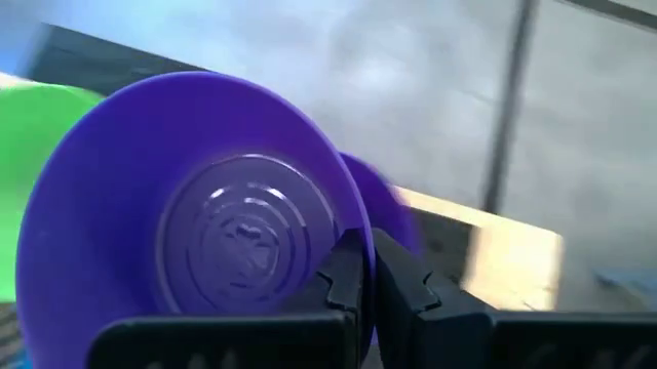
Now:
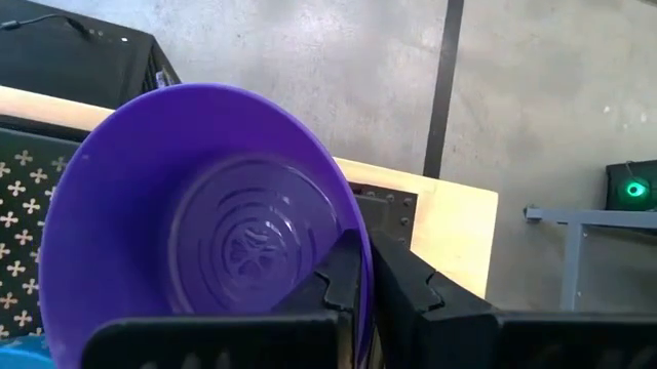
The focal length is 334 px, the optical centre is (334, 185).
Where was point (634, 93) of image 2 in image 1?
out of view
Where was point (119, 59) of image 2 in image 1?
hidden
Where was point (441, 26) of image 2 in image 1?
[502, 78]
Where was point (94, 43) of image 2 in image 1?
hidden
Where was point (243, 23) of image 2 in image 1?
[314, 71]
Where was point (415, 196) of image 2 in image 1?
[474, 228]
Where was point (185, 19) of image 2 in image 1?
[264, 67]
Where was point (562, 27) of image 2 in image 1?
[634, 81]
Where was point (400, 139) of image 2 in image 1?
[456, 185]
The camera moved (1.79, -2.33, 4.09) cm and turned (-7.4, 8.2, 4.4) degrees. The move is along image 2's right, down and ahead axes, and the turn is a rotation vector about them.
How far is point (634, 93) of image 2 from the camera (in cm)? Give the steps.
In image 1: out of view, so can't triangulate
Depth ≈ 154.5 cm
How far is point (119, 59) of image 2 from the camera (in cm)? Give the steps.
In image 1: hidden, so can't triangulate
Depth ≈ 61.7 cm
